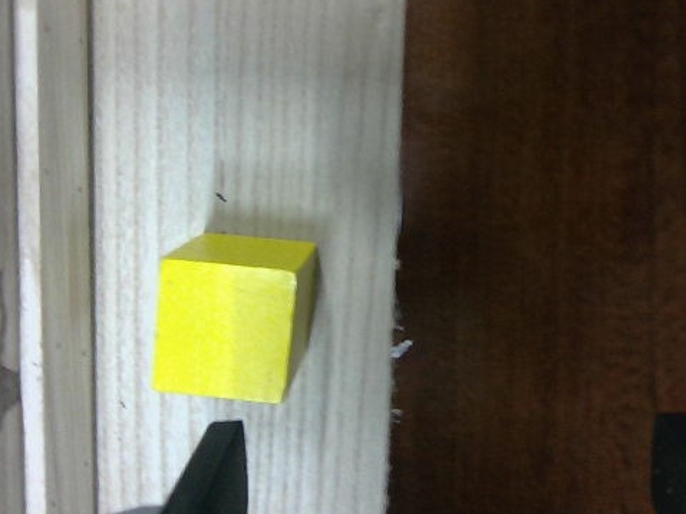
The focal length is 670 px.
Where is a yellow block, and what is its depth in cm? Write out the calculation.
Pixel: (234, 316)
Edges: (227, 397), (241, 237)
Span in pixels = √((241 − 227)² + (397 − 237)²) = 161 px
Actual span ≈ 6.3 cm
Depth = focal length × actual span / span in pixels = 670 × 6.3 / 161 = 26.2 cm
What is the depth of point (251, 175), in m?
0.280
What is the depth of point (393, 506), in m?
0.206
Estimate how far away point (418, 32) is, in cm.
18.9
